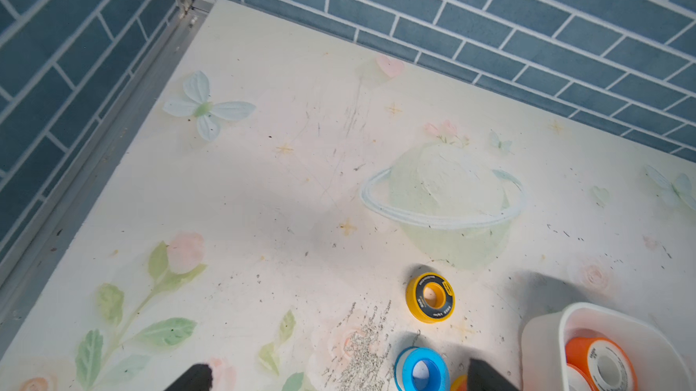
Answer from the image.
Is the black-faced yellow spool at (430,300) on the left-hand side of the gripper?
No
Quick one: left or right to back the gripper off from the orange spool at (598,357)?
Left
